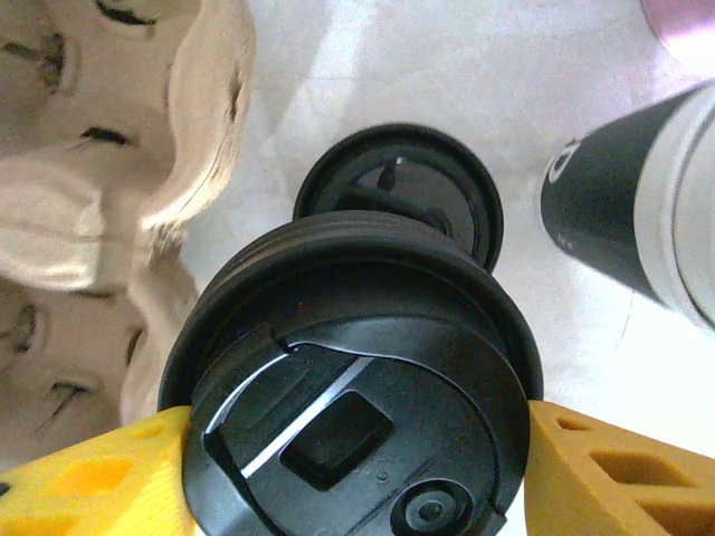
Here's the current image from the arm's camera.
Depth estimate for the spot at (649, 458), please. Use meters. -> 0.070 m
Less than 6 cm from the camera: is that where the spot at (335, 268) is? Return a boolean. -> false
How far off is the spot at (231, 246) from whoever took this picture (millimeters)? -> 221 mm
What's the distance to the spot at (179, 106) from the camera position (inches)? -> 5.4 in
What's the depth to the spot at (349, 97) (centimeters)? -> 20.9 cm
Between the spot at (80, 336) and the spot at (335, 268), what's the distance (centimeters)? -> 16.1 cm
